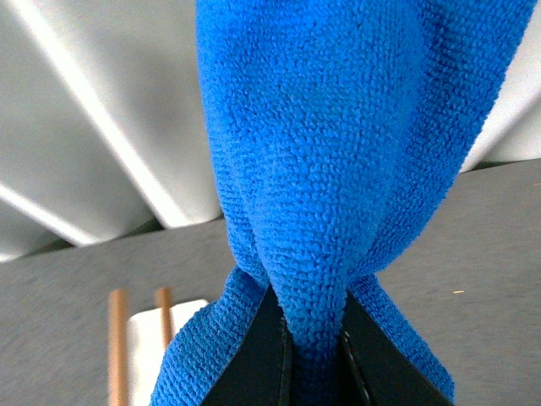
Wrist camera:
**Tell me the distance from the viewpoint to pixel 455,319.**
roughly 0.467 meters

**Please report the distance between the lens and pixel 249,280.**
roughly 0.109 meters

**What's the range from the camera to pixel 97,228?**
roughly 0.485 meters

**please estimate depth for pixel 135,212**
roughly 0.509 meters

